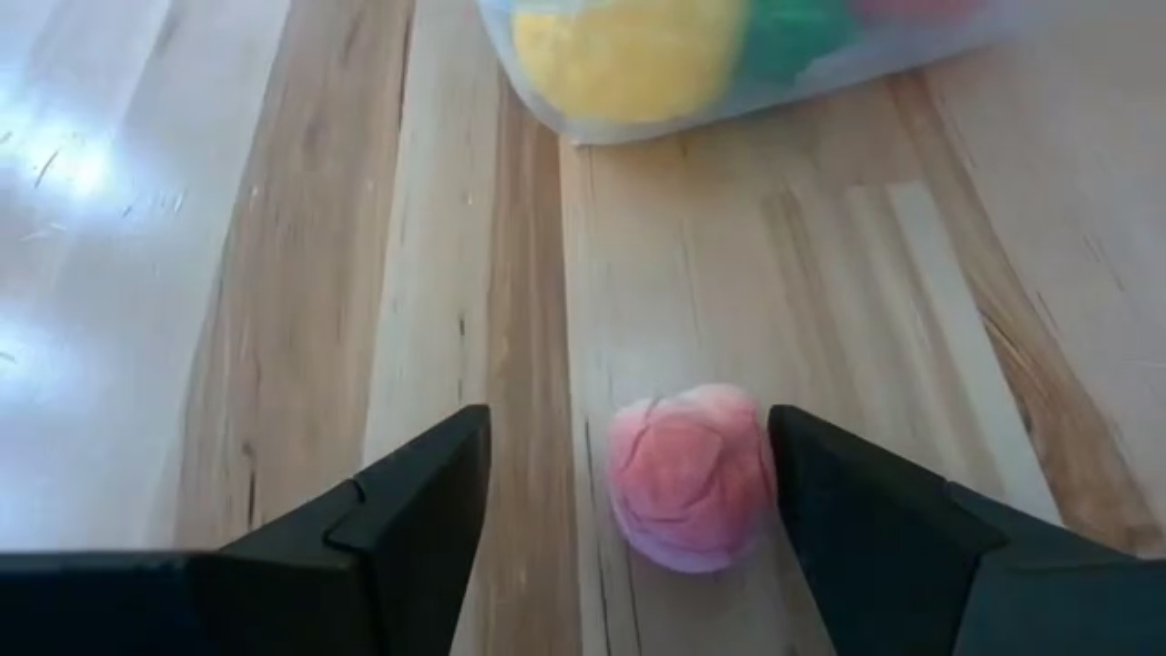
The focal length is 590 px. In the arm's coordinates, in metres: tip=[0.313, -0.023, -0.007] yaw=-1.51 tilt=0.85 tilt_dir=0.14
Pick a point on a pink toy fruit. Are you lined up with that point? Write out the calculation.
Pink toy fruit: pixel (693, 478)
Where the gripper would land if it went straight down: (642, 436)
Gap right in the picture ≈ 0.007 m
Gap up in the picture ≈ -0.012 m
Picture right, in the arm's axes = (cos(yaw), sin(yaw)) = (cos(-1.51), sin(-1.51)) = (0.061, -0.998)
Picture up, in the arm's axes = (-sin(yaw), cos(yaw)) = (0.998, 0.061)
Move = gap right * picture right + gap up * picture up = 0.007 * (0.061, -0.998) + (-0.012) * (0.998, 0.061) = (-0.012, -0.008) m
Goal = tip + move = (0.313, -0.023) + (-0.012, -0.008) = (0.301, -0.031) m
Distance to move = sqrt((-0.012)^2 + (-0.008)^2) = 0.014 m
Lined up (within 0.02 m)? 0.014 < 0.02, so yes
